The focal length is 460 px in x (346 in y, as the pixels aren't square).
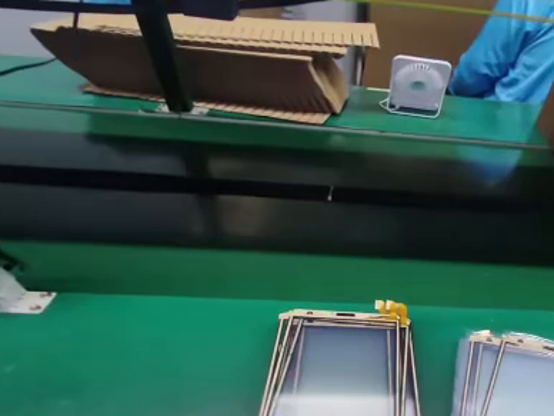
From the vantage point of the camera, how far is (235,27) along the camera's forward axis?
1101 millimetres

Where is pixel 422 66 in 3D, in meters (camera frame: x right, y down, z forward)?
(0.332, -0.414, 1.089)

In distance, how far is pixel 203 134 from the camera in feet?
4.127

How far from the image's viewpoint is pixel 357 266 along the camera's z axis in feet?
2.340

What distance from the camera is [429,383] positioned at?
42.1cm

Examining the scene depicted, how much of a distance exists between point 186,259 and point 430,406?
1.505ft

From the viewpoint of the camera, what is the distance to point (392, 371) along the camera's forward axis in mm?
409

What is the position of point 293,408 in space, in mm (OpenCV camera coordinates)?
(9, 237, 382)

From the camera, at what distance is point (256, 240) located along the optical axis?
1.319 m

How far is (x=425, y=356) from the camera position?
17.88 inches

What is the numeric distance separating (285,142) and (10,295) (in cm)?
86.1

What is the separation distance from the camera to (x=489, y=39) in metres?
1.334

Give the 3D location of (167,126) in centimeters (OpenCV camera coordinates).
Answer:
(-23.3, -23.1, 123.9)

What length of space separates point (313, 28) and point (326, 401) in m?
1.026

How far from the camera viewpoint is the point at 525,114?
135.6 centimetres
